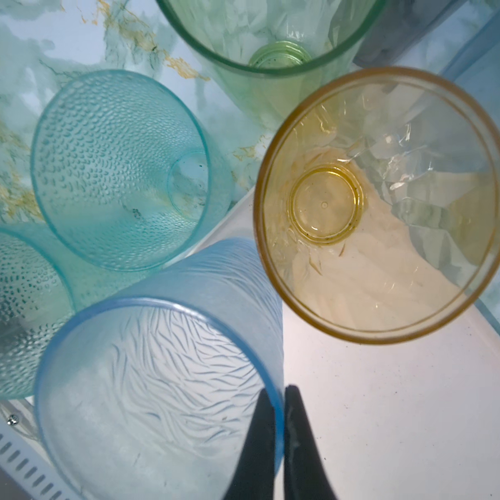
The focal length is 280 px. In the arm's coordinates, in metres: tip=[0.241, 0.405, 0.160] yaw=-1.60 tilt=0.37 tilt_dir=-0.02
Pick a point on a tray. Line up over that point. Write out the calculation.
Tray: at (415, 411)
Where the gripper would land: (269, 288)
Error right in the image ≈ 0.132 m
Error up in the image ≈ -0.105 m
Image right, in the arm's axes = (cos(yaw), sin(yaw)) = (cos(-1.60), sin(-1.60)) = (-0.029, -1.000)
Image up, in the arm's axes = (-sin(yaw), cos(yaw)) = (1.000, -0.029)
Move = error right × image right + error up × image up = 0.132 × (-0.029, -1.000) + (-0.105) × (1.000, -0.029) = (-0.109, -0.129) m
Target = tip + move = (0.241, 0.405) + (-0.109, -0.129) = (0.132, 0.276) m
Length of the move = √((-0.109)² + (-0.129)²) = 0.169 m
Lined up to begin with (within 0.02 m)? 0.169 ≥ 0.02, so no
